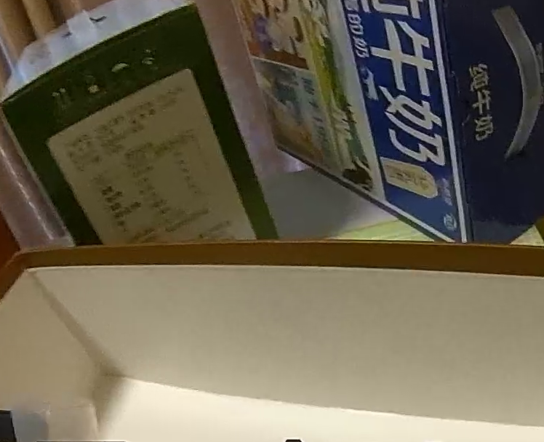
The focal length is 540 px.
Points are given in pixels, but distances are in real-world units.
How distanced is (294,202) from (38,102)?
0.815ft

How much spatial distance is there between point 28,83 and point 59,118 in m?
0.03

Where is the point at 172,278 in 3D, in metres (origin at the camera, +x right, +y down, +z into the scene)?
(-0.048, 0.026, 0.258)

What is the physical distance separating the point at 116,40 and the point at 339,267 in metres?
0.18

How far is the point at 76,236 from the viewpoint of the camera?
0.33 meters

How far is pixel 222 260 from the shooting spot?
238 millimetres

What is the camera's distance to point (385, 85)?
33.0 cm

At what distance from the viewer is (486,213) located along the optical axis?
1.065 feet

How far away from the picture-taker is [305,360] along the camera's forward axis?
10.33 inches

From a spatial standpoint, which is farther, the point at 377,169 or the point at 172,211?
the point at 377,169

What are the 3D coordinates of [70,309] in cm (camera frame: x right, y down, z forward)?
(-12.6, 5.0, 32.0)

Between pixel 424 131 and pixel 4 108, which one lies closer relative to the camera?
pixel 4 108

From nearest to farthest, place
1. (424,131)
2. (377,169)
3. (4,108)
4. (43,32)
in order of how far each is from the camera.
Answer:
(4,108)
(424,131)
(377,169)
(43,32)

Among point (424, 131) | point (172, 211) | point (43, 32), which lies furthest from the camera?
point (43, 32)

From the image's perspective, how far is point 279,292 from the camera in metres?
0.24

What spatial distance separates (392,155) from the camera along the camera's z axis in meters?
0.37

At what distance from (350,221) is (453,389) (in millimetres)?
207

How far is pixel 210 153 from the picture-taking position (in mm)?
337

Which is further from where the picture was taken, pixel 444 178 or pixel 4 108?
pixel 444 178

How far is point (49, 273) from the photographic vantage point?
302 millimetres

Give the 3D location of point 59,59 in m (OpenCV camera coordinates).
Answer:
(-0.128, -0.099, 0.298)

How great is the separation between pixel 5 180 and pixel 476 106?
1420 mm

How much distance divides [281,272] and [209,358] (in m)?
0.09
